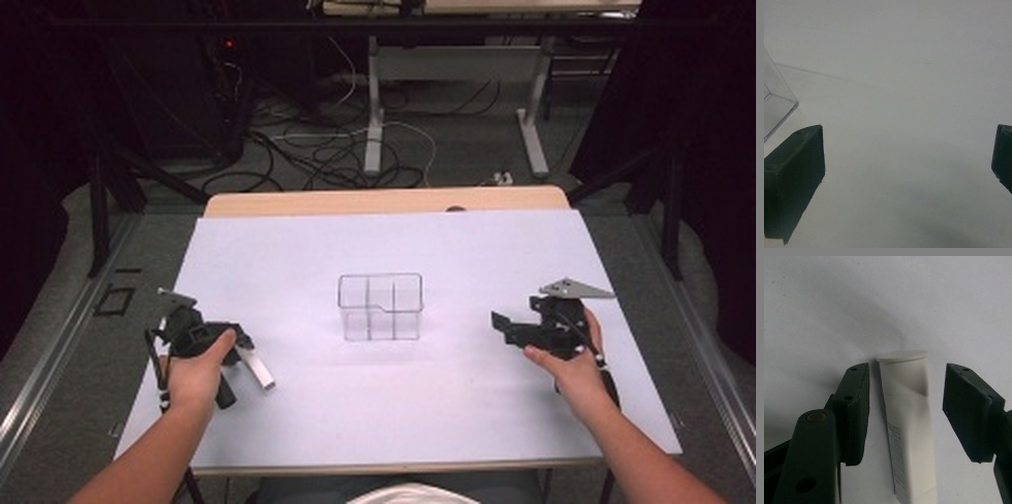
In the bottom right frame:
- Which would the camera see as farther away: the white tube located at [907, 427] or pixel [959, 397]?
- The white tube located at [907, 427] is more distant.
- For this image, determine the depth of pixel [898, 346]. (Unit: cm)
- Roughly 13.2 centimetres from the viewpoint.
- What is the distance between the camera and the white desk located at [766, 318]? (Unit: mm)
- The camera is 101 millimetres from the white desk located at [766, 318].
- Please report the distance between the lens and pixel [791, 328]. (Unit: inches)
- Approximately 4.2 inches.
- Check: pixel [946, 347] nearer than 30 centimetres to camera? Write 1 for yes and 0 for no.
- 1
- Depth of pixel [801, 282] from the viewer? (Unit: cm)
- Pixel [801, 282] sits about 10.6 centimetres away.
